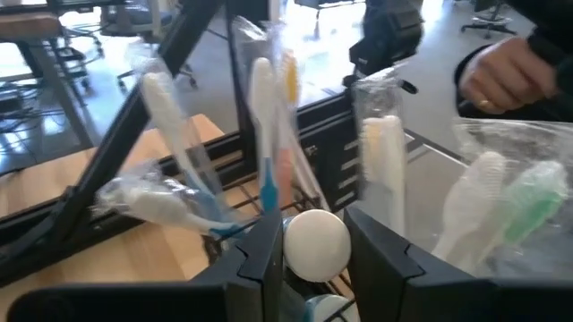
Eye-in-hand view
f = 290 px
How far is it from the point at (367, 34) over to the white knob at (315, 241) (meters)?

0.420 meters

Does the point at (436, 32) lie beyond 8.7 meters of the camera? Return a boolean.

false

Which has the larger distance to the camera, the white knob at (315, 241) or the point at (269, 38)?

the point at (269, 38)

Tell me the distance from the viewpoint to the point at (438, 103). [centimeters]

232.2 centimeters

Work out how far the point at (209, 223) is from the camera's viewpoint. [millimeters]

156 millimeters

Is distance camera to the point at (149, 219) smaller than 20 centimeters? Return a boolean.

true

